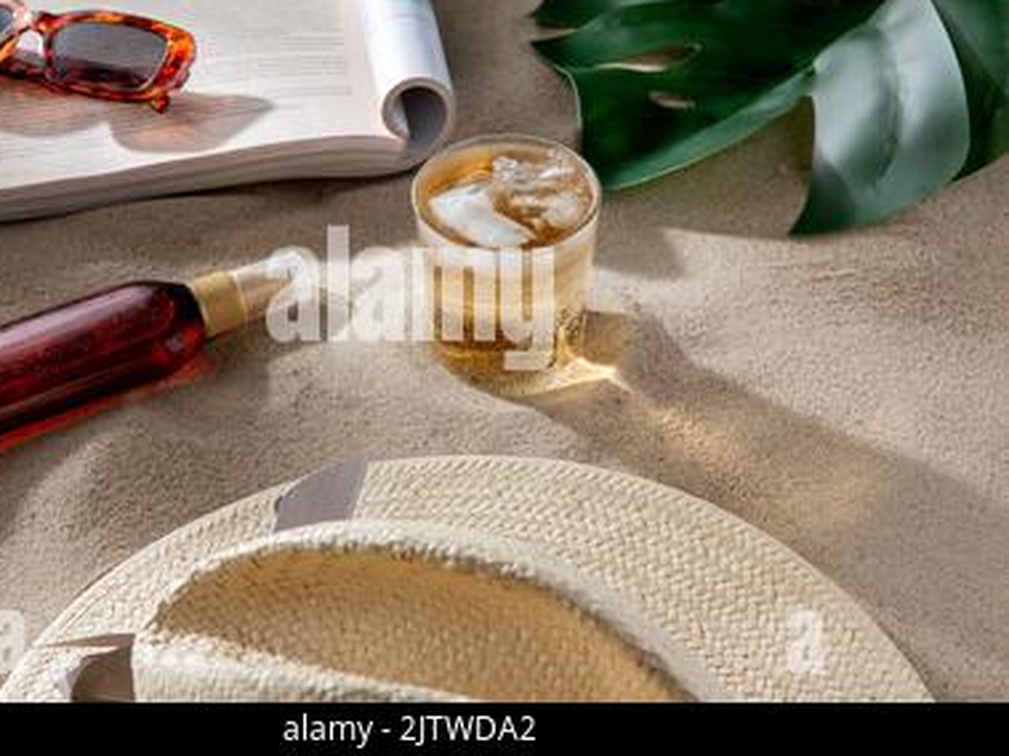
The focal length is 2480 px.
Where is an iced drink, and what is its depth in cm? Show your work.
Location: (507, 254)
Opposite edges: (507, 137), (507, 376)
Size in pixels = 376 - 137 = 239 px
Real size ≈ 10.5 cm
Depth = focal length * real size / size in pixels = 2480 * 10.5 / 239 = 109.0 cm
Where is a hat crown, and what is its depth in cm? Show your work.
Location: (405, 624)
Opposite edges: (155, 613), (725, 693)
Size in pixels = sqrt((725 - 155)^2 + (693 - 613)^2) = 576 px
Real size ≈ 18.6 cm
Depth = focal length * real size / size in pixels = 2480 * 18.6 / 576 = 80.1 cm
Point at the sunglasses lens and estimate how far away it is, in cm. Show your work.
Location: (107, 54)
Opposite edges: (54, 51), (163, 59)
Size in pixels = sqrt((163 - 54)^2 + (59 - 51)^2) = 109 px
Real size ≈ 5.5 cm
Depth = focal length * real size / size in pixels = 2480 * 5.5 / 109 = 125.1 cm
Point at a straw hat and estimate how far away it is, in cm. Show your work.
Location: (469, 602)
Opposite edges: (38, 642), (853, 602)
Size in pixels = sqrt((853 - 38)^2 + (642 - 602)^2) = 816 px
Real size ≈ 26.8 cm
Depth = focal length * real size / size in pixels = 2480 * 26.8 / 816 = 81.5 cm
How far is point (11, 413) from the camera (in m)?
1.070
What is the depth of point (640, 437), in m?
1.071
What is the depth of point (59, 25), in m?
1.240
